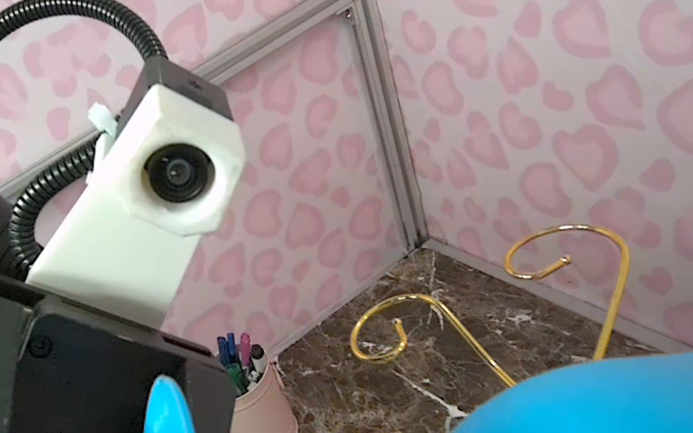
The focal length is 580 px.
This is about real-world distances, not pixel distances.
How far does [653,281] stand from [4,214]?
0.700m

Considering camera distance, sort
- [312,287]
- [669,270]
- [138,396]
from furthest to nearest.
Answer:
[312,287] → [669,270] → [138,396]

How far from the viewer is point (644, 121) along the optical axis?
0.657m

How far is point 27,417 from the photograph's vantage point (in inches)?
6.51

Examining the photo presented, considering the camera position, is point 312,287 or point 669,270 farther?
point 312,287

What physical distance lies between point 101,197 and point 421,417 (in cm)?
61.7

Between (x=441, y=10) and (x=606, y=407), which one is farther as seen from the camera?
(x=441, y=10)

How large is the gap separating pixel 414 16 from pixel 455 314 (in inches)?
14.73

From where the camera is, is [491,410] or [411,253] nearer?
[491,410]

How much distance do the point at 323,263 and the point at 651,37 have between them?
0.511m

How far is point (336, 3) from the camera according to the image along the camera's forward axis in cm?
81.8

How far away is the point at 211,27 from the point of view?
748mm

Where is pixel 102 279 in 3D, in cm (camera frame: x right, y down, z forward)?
(-7.9, 1.9, 17.5)

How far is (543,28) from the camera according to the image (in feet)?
2.256

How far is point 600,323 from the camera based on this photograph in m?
0.777

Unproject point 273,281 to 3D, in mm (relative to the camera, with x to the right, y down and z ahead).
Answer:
(-120, 98, 912)

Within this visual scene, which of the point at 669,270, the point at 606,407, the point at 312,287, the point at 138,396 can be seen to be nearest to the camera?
the point at 606,407

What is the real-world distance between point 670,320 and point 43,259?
737 millimetres

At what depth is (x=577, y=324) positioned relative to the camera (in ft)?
2.573

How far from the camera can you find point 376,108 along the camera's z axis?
91.6 cm

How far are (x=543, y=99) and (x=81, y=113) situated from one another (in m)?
0.535

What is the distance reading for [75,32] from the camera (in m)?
0.645

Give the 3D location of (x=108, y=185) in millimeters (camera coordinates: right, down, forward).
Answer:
(-70, -9, 160)
